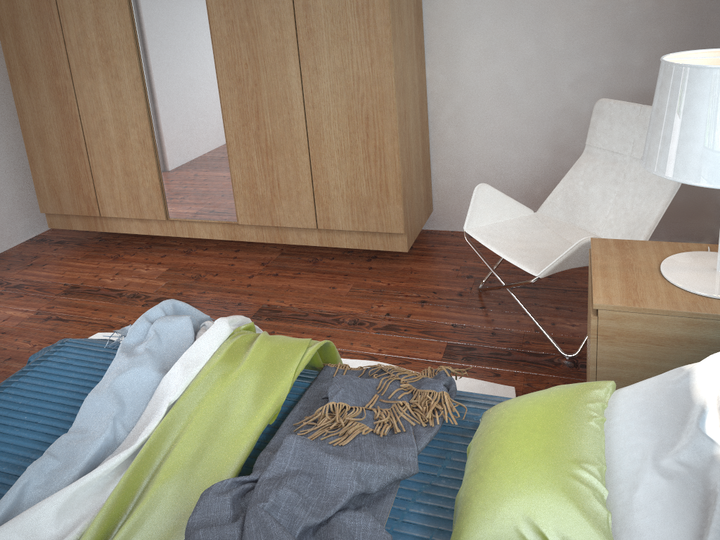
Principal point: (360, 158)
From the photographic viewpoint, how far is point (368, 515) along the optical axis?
1142 millimetres

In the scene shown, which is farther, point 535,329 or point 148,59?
point 148,59

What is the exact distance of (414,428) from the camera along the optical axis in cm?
139

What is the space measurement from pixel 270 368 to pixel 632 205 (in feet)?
5.14

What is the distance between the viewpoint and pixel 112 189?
3.35 metres

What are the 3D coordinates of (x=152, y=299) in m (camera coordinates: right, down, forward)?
(-0.98, 0.67, 2.90)

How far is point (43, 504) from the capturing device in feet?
4.00

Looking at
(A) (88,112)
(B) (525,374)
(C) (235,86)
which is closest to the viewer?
(B) (525,374)

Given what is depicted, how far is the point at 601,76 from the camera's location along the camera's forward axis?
9.63ft

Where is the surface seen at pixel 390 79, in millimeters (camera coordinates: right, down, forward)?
(133, -342, 2659)

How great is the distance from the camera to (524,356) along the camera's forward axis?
223 cm

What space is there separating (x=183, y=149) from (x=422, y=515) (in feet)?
7.52

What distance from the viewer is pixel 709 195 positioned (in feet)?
9.60

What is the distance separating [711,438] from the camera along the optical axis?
3.52 ft

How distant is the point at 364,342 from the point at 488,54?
60.9 inches

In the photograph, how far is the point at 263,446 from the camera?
4.80ft

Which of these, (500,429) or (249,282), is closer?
(500,429)

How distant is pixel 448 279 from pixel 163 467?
175 cm

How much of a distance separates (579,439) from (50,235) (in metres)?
3.60

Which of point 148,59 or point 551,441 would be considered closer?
point 551,441

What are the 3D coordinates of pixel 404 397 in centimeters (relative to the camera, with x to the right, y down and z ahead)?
(11, 58, 150)

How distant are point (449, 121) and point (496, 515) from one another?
2.35 m

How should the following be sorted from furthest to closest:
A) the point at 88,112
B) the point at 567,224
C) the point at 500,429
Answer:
the point at 88,112 → the point at 567,224 → the point at 500,429
